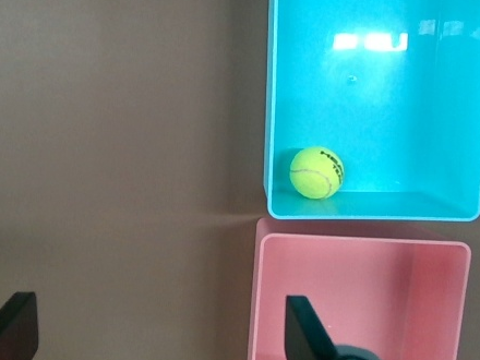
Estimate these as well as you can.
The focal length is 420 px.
Could you tell me how far to the left or right the yellow-green tennis ball is from the fingers (centimetres)? Count left as positive.
=> -16
What's the approach distance from the fingertips to the yellow-green tennis ball (centimetres)?
=> 34
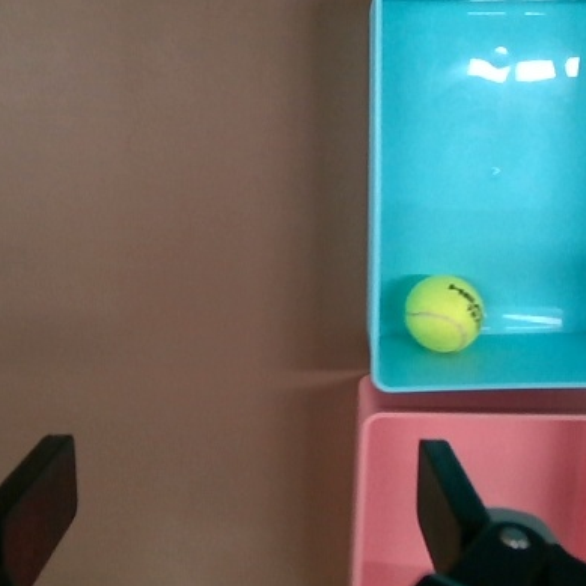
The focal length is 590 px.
Could you tell me how far to the left or right the yellow-green tennis ball is from the fingers (centimetres)? Count left as positive.
=> -14
What's the approach distance from the fingertips to the yellow-green tennis ball (centimetres)?
=> 31
